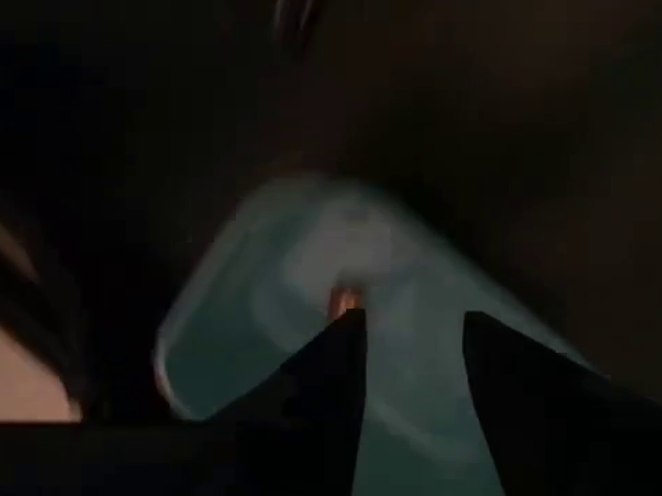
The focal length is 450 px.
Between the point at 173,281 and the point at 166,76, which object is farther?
the point at 173,281

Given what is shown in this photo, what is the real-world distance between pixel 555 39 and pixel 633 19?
0.091ft

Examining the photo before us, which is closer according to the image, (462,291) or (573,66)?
(573,66)

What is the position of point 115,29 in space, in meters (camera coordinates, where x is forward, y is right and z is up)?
(0.192, -0.088, 0.090)

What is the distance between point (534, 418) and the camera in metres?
0.066

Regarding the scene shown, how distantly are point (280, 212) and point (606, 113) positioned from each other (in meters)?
0.141

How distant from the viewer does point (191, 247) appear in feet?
0.726

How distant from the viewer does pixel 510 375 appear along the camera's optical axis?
7.4 centimetres

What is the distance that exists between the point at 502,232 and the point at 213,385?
0.143 m

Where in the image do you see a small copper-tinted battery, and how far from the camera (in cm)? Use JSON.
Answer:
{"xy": [346, 295], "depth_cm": 21.2}

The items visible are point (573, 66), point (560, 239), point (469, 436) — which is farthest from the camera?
point (469, 436)

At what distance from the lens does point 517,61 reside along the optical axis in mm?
165

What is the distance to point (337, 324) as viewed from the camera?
9.7 centimetres

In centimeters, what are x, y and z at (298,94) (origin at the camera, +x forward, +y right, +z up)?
(18.6, -1.3, 6.3)

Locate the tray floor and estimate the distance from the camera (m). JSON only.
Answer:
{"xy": [299, 262], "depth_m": 0.212}

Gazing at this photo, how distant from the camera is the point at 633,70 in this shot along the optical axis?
15.8 centimetres

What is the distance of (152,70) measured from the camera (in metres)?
0.195

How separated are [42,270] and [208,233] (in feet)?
0.284

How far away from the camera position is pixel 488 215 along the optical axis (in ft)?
0.616
